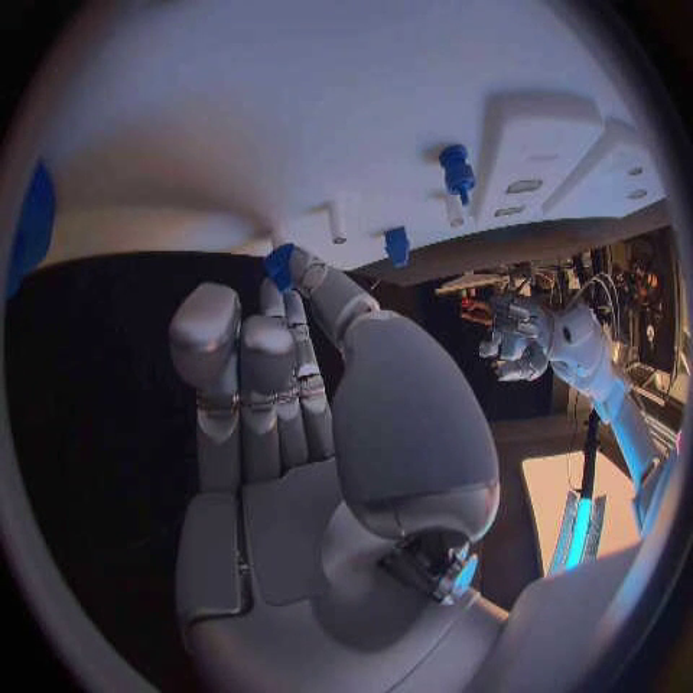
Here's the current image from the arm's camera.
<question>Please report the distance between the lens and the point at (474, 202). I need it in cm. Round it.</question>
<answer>Approximately 10 centimetres.</answer>
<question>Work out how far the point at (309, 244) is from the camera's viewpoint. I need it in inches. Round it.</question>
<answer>Maybe 6 inches.</answer>
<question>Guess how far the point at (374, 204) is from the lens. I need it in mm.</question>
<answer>Approximately 105 millimetres.</answer>
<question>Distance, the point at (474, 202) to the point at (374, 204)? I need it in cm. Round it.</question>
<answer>I'd say 7 centimetres.</answer>
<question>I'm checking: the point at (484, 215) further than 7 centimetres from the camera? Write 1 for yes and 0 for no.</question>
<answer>1</answer>
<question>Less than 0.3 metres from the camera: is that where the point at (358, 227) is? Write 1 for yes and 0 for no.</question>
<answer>1</answer>
